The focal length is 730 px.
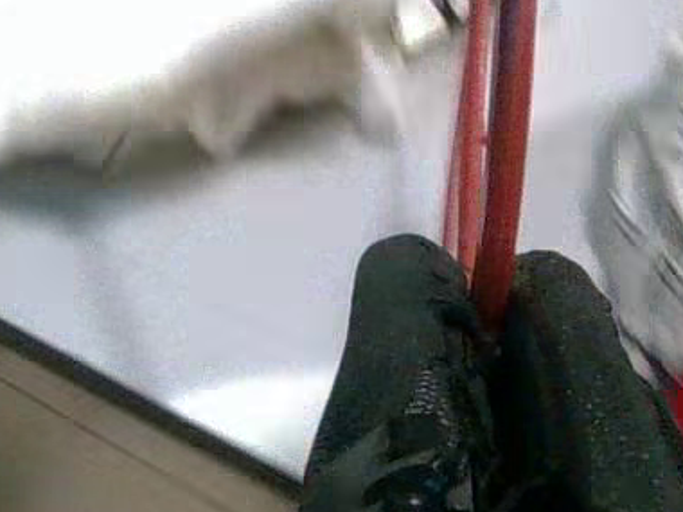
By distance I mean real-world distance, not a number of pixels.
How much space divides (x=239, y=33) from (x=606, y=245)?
15.0 centimetres

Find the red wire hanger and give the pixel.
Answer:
[502,56]

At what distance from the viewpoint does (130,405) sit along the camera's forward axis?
0.240m

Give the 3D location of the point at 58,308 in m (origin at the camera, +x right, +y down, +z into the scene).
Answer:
(-0.092, 0.017, 0.249)

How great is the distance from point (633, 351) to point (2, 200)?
23.4 cm

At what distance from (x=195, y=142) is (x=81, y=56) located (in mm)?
74

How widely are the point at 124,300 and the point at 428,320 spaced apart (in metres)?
0.197

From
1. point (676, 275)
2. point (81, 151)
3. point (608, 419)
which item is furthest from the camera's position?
point (81, 151)

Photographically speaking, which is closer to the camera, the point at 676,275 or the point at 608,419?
the point at 608,419

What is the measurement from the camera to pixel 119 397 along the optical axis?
24.0 cm

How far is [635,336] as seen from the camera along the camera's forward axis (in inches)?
9.66

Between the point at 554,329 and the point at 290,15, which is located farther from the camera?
the point at 290,15

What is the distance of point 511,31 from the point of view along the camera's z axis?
0.237ft

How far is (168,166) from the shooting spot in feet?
0.969

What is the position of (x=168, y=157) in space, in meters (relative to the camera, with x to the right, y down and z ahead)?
(-0.070, -0.040, 0.300)

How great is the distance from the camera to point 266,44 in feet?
0.844

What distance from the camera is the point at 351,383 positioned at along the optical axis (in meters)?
0.068

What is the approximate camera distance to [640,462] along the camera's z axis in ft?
0.193
